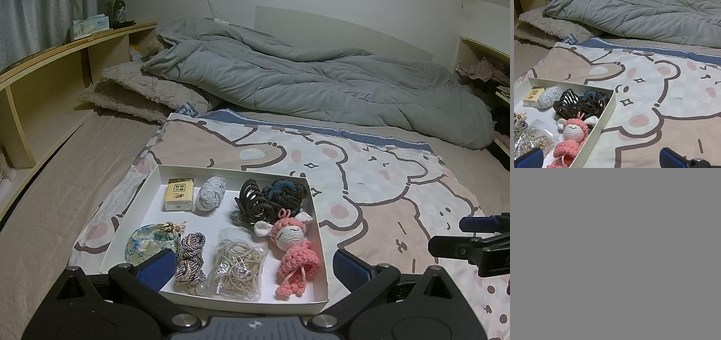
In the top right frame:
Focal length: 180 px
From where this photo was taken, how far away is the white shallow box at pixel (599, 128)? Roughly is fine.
Roughly 0.38 meters.

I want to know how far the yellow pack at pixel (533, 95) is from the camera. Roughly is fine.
It's 0.50 meters away.

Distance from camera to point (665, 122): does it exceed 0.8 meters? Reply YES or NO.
NO.

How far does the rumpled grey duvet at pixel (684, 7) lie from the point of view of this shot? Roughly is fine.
I'd estimate 0.86 meters.

